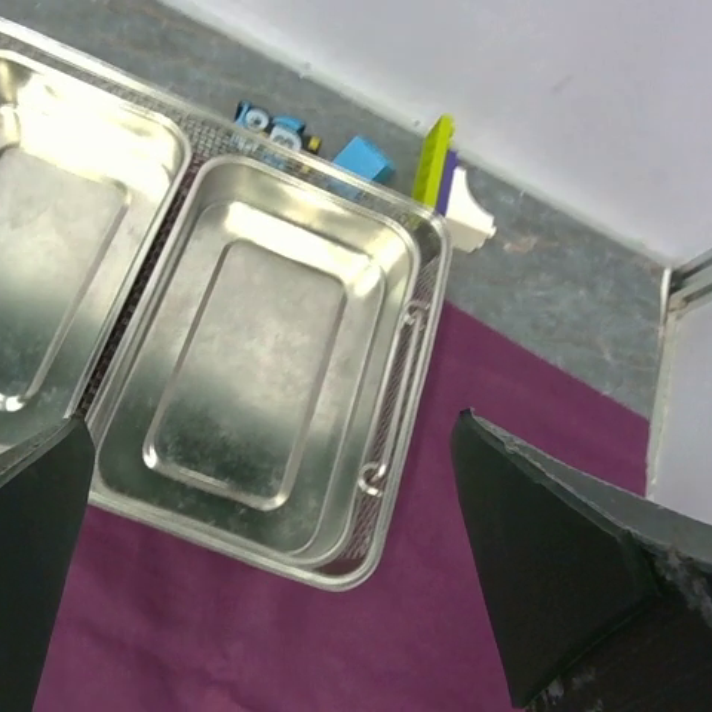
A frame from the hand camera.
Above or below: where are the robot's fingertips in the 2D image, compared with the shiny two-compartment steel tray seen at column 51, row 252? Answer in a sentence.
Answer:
In the 2D image, the robot's fingertips are below the shiny two-compartment steel tray seen at column 51, row 252.
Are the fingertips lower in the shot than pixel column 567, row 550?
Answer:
No.
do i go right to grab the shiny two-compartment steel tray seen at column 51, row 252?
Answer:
No
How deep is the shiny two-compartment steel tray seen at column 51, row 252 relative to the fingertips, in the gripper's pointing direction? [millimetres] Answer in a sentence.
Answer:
Along where the gripper points, the separation between its tips and the shiny two-compartment steel tray seen at column 51, row 252 is 234 millimetres.
